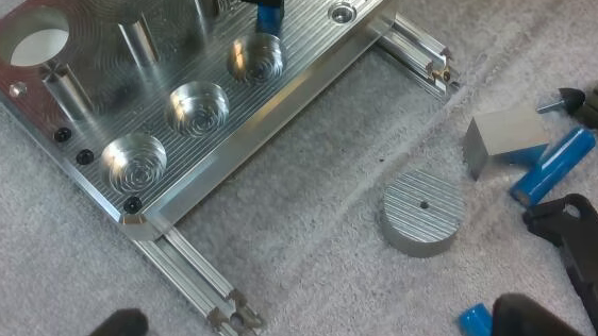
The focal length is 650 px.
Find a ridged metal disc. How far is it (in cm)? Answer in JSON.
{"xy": [422, 218], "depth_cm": 39.7}
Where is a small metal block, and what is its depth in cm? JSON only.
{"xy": [508, 135], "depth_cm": 40.9}
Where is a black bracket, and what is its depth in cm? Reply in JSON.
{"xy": [567, 222], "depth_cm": 40.9}
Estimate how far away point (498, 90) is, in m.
0.468
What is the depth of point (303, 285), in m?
0.410
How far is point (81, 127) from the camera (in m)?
0.402
